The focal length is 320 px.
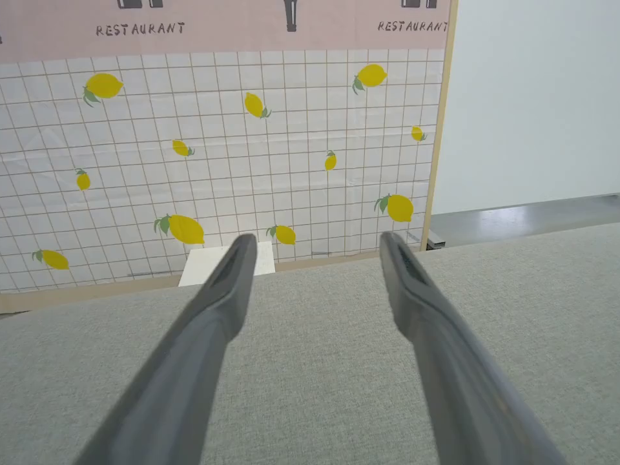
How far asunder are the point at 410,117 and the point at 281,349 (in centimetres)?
71.1

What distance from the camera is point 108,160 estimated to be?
27.43 inches

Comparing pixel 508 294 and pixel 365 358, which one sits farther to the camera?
pixel 508 294

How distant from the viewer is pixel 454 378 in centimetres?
7.0

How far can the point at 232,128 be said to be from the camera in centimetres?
72.0

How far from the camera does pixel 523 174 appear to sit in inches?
45.03

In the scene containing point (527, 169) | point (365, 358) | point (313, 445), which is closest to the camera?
point (313, 445)

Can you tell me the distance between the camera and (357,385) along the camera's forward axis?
0.223 meters

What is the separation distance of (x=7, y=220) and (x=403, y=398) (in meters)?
0.938

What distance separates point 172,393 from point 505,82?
122.7 centimetres

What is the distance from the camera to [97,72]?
24.28 inches

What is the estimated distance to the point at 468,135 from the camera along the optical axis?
1.031m

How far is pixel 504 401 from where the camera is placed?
2.46 inches

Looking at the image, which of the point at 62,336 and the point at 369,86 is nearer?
the point at 62,336

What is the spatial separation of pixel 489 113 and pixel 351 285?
972 mm

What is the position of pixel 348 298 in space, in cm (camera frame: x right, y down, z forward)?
(3.7, 6.5, 31.7)

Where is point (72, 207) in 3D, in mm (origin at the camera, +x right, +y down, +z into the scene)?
(-569, -60, 729)

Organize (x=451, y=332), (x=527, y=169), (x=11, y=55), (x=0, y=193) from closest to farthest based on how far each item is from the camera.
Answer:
1. (x=451, y=332)
2. (x=11, y=55)
3. (x=0, y=193)
4. (x=527, y=169)

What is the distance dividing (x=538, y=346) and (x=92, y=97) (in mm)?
834

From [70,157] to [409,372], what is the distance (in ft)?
2.626

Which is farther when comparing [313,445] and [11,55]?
[11,55]

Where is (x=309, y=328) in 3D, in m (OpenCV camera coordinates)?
(-0.002, 0.083, 0.278)

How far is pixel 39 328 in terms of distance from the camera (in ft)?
0.990
